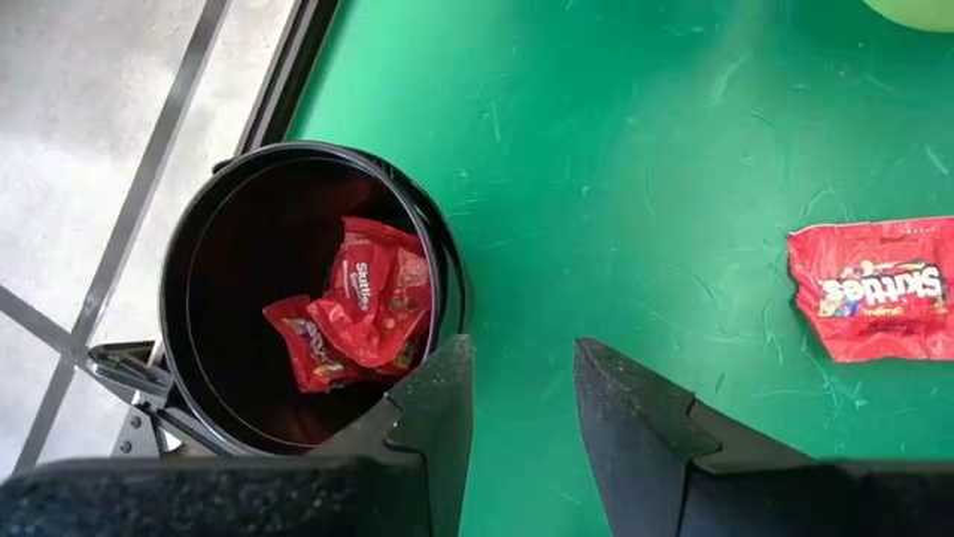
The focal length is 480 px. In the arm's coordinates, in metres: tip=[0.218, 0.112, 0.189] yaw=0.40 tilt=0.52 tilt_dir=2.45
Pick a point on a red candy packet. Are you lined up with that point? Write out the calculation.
Red candy packet: at (869, 269)
Going straight down, the gripper lands at: (581, 336)
Gap right in the image ≈ 0.151 m
Gap up in the image ≈ 0.035 m
Image right, in the arm's axes = (cos(yaw), sin(yaw)) = (cos(0.40), sin(0.40)) = (0.921, 0.389)
Image up, in the arm's axes = (-sin(yaw), cos(yaw)) = (-0.389, 0.921)
Move = gap right × image right + gap up × image up = 0.151 × (0.921, 0.389) + 0.035 × (-0.389, 0.921) = (0.125, 0.091) m
New position = tip + move = (0.218, 0.112) + (0.125, 0.091) = (0.343, 0.203) m
Length of the move = √(0.125² + 0.091²) = 0.155 m
Lined up (within 0.02 m)? 0.155 ≥ 0.02, so no
